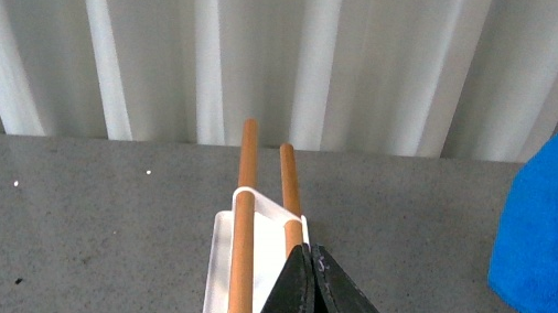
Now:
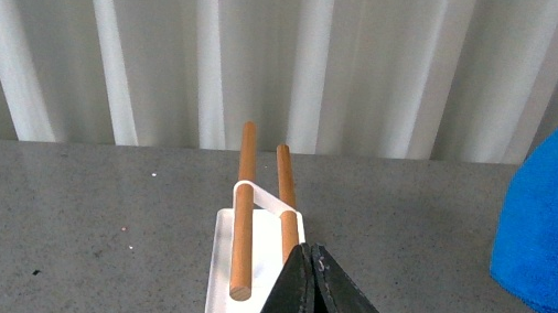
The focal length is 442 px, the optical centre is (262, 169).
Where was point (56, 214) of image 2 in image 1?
[43, 215]
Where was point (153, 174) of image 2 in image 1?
[148, 172]
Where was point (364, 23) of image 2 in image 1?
[374, 12]
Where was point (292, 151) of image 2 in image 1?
[296, 149]
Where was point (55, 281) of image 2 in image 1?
[39, 291]
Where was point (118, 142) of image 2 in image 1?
[111, 137]
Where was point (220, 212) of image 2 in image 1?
[218, 214]
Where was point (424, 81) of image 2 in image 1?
[437, 74]
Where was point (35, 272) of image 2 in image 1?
[18, 281]
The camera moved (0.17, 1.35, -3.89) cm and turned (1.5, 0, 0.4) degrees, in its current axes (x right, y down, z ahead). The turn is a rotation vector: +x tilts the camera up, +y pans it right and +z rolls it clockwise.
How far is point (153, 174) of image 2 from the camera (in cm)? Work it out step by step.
In image 1: (148, 172)
Lens distortion: small
Corrected for the turn = (148, 172) rotated by (-1.5, 0, -0.4) degrees = (148, 184)
Shift in y = 184 − 174 = 10 px
Pixels from centre = 184 − 169 = 15 px
Depth = (focal length × move down − pixels from centre × move ahead) ÷ shift = (442 × 1.35 − 15 × (-3.89)) ÷ 10 = (596.7 − (-58.35)) ÷ 10 = 655.05 ÷ 10 = 65.5 cm
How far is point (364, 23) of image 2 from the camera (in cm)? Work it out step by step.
In image 1: (374, 12)
Lens distortion: small
Corrected for the turn = (374, 12) rotated by (-1.5, 0, -0.4) degrees = (372, 24)
Shift in x = 372 − 364 = 8 px, too small to triangulate
Estimated depth ≈ 62.0 cm
